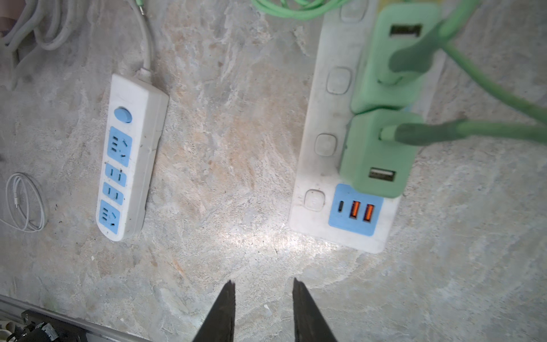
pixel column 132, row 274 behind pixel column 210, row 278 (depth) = 49 mm.
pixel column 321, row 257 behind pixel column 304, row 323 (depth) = 134 mm.
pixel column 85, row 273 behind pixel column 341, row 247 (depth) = 150 mm.
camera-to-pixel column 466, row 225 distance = 158 mm.
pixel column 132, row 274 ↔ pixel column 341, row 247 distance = 315 mm.
